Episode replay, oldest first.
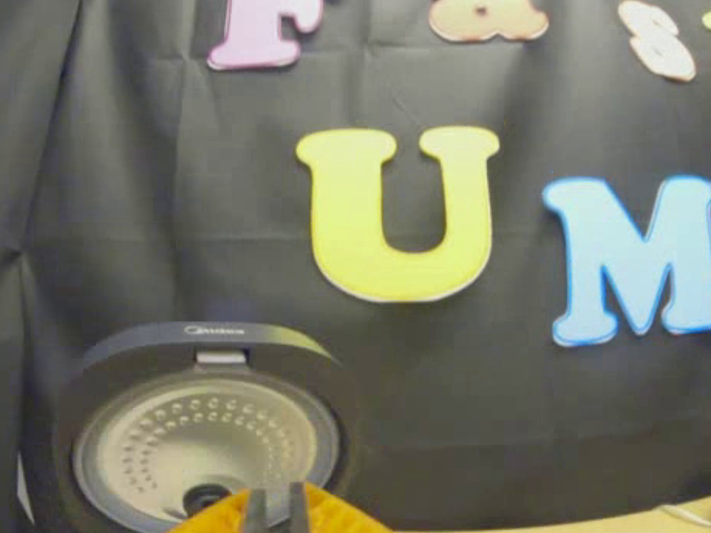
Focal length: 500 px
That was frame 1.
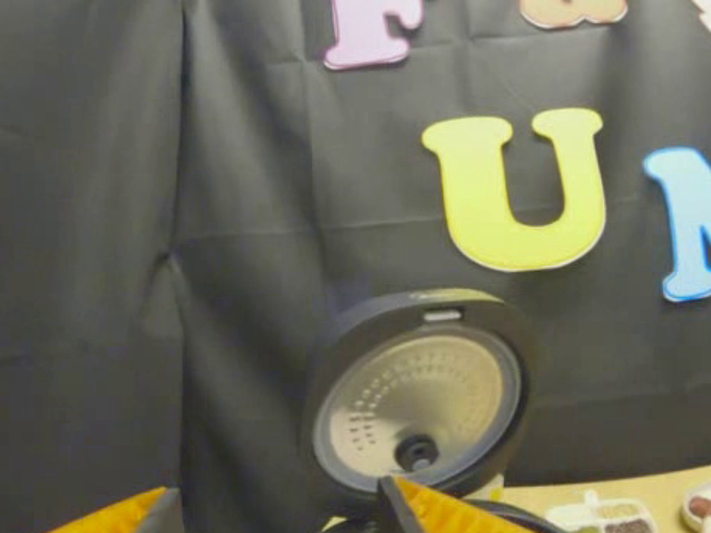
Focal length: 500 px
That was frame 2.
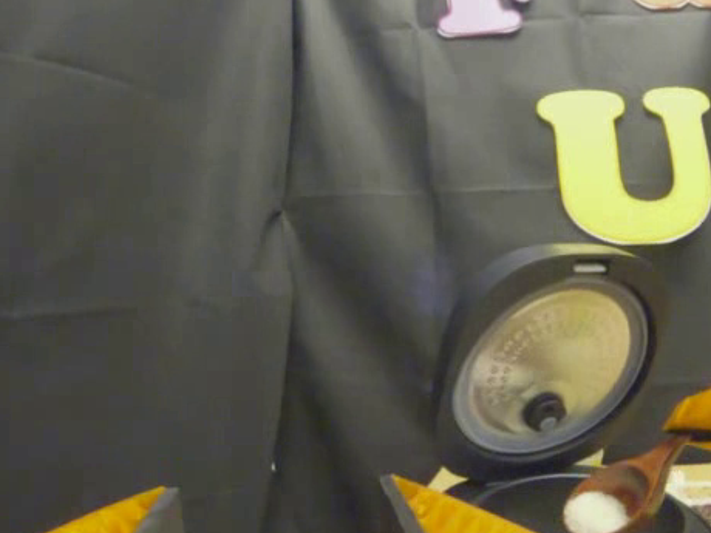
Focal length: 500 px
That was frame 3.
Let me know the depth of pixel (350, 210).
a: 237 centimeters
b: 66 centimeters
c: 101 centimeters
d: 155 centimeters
c
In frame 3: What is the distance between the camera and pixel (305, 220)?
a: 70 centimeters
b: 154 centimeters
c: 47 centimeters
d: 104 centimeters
d
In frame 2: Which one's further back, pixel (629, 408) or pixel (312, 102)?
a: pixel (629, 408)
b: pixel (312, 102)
b
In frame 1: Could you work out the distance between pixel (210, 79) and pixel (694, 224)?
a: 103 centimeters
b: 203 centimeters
a
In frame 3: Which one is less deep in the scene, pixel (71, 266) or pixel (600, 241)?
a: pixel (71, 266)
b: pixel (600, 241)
a
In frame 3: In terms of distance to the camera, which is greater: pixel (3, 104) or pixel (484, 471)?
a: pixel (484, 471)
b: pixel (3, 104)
b
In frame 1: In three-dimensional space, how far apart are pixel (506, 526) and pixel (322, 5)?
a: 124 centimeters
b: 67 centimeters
a
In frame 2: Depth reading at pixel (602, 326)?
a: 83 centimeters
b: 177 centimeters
a
